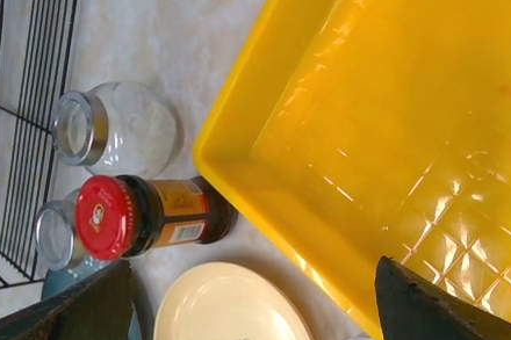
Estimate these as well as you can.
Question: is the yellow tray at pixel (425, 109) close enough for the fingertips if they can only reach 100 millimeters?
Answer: No

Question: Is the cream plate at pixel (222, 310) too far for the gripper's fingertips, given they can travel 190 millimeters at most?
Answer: Yes

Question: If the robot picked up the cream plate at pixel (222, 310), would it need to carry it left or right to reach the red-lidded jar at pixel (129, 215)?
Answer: Left

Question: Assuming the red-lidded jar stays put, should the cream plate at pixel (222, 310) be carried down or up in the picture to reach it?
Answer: Up

